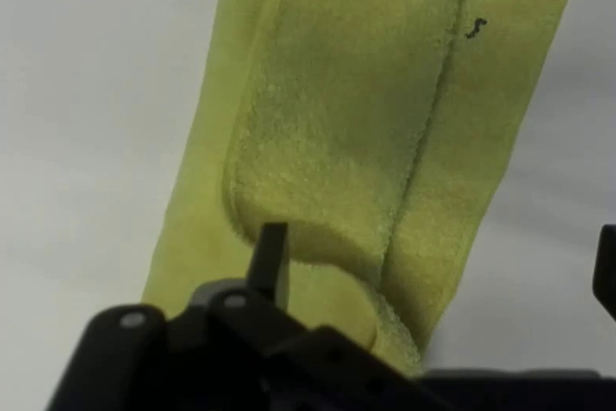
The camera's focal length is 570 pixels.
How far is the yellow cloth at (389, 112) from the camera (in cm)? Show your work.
Physical span ≈ 13.4 cm
Edge pixels: (206, 67), (513, 143)
Span in the image = √((513 - 206)² + (143 - 67)²) = 316 px
Distance = focal length × physical span / span in the image = 570 × 13.4 / 316 = 24.2 cm
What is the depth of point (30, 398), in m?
0.259
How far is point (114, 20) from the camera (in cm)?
24.4
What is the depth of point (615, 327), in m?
0.254
